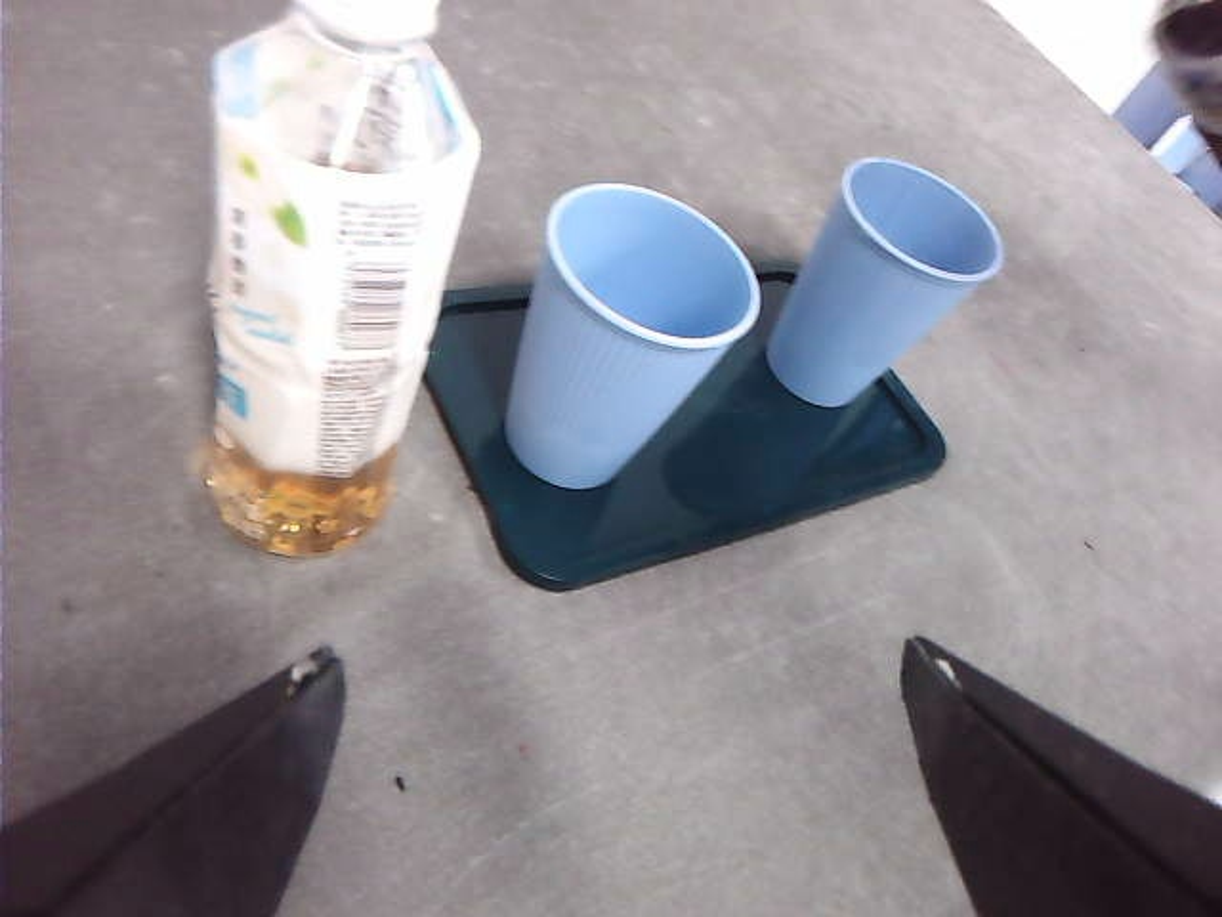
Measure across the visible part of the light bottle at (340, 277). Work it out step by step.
Real span ≈ 6.2 cm
Endpoints: (208, 274), (445, 281)
Span in pixels = sqrt((445 - 208)^2 + (281 - 274)^2) = 237 px
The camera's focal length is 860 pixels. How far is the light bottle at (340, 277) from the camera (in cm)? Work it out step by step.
Depth = focal length * real span / span in pixels = 860 * 6.2 / 237 = 22.5 cm
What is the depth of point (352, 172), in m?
0.197
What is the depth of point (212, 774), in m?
0.090
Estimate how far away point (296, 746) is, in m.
0.107
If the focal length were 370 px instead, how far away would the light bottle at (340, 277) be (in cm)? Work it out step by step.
Depth = focal length * real span / span in pixels = 370 * 6.2 / 237 = 9.7 cm
